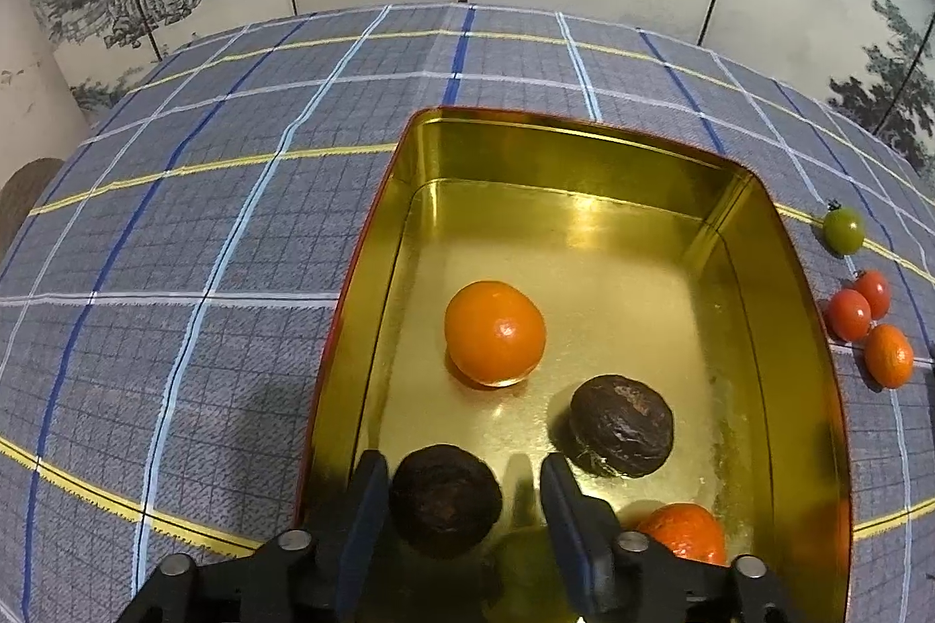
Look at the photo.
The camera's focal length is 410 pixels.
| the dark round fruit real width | 35 mm |
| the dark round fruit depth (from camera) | 118 mm |
